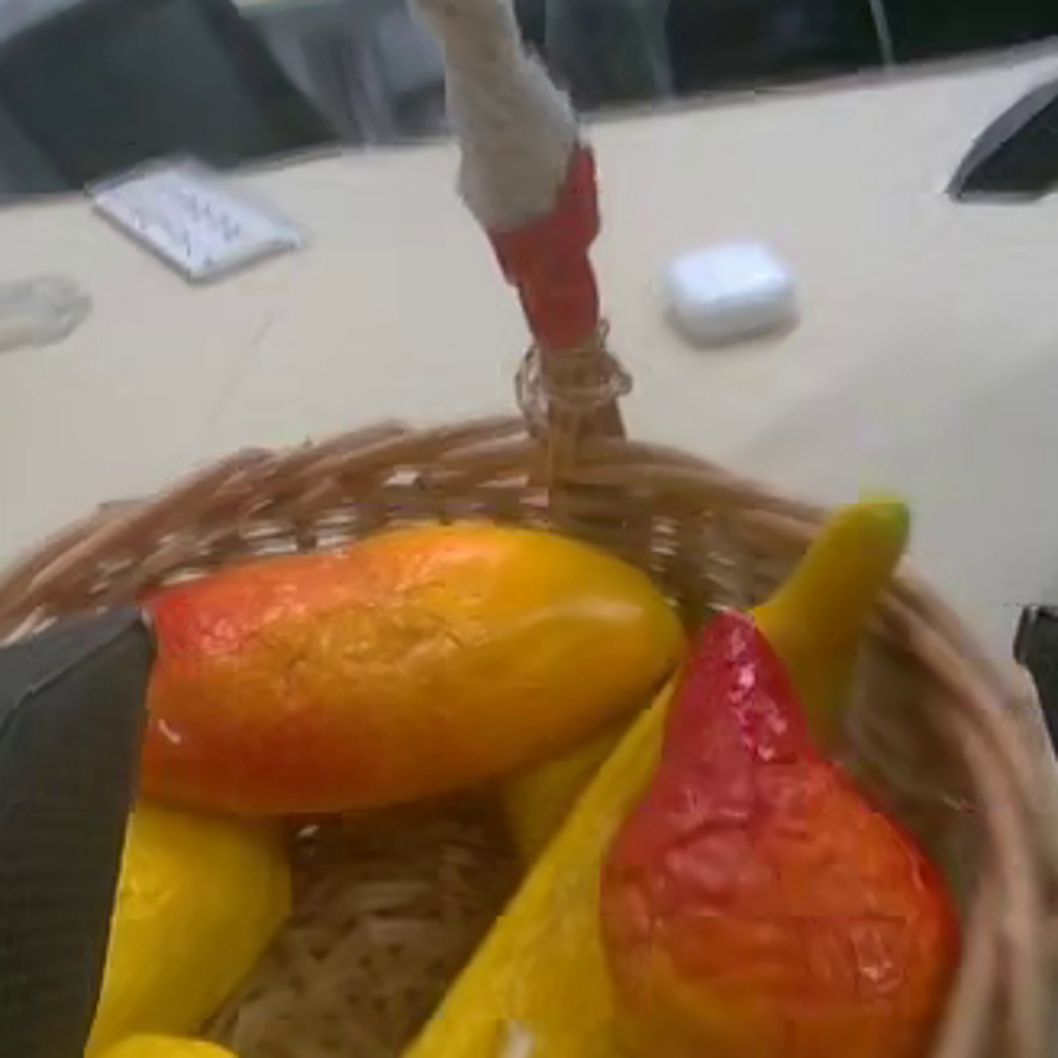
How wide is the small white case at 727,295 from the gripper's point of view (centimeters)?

Looks like 5.0 centimeters.

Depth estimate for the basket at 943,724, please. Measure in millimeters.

The depth is 188 millimeters.

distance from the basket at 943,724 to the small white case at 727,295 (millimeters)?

Close to 351 millimeters.

